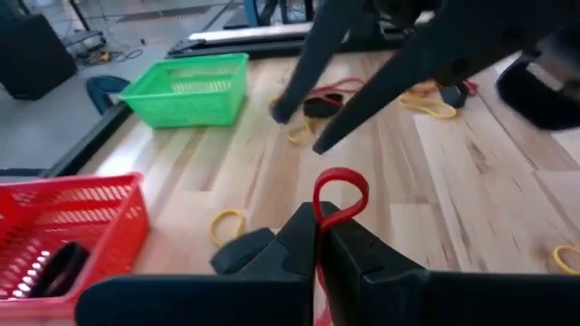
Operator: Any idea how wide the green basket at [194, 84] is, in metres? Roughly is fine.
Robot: 0.16 m
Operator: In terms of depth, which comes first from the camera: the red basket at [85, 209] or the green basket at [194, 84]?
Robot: The red basket
